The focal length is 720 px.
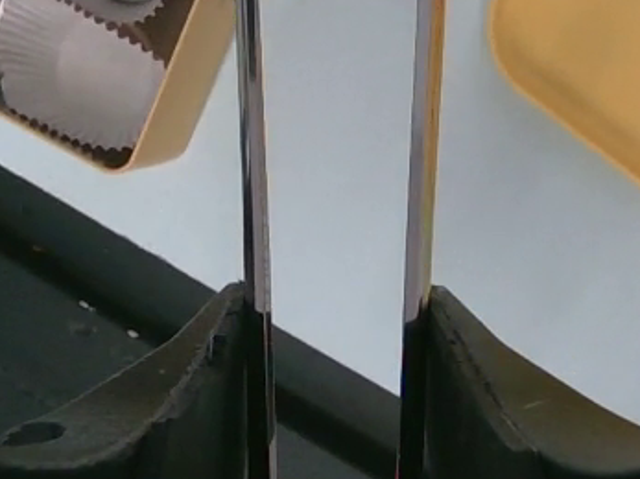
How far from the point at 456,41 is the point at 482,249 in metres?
0.091

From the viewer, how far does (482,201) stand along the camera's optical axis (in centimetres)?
31.4

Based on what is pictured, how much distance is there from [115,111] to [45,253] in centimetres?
9.9

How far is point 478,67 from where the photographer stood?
303mm

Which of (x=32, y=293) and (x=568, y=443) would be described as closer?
(x=568, y=443)

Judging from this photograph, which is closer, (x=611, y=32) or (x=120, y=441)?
(x=120, y=441)

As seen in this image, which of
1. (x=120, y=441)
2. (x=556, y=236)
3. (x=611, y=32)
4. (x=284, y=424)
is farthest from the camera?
(x=284, y=424)

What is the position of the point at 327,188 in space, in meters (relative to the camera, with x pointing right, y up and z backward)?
(0.004, 0.023, -0.329)

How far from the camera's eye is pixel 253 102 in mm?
324

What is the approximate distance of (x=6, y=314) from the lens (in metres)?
0.381

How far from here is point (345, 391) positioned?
348 millimetres

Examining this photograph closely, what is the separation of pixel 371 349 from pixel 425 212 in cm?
7.0

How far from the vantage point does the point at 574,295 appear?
312mm

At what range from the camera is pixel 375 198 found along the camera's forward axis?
32.5 centimetres

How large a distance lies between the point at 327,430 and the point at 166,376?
270mm

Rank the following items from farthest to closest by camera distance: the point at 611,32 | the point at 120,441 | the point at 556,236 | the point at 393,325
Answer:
the point at 393,325 → the point at 556,236 → the point at 611,32 → the point at 120,441

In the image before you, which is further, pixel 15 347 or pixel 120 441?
pixel 15 347

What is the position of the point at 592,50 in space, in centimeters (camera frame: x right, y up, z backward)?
(11.1, 7.7, -28.8)

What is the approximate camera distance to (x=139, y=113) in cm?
32.5

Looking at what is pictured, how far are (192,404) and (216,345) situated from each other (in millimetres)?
23

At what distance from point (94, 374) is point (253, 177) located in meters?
0.137

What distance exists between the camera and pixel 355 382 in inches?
13.63

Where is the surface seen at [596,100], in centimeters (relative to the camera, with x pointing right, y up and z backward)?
(11.4, 5.7, -29.1)
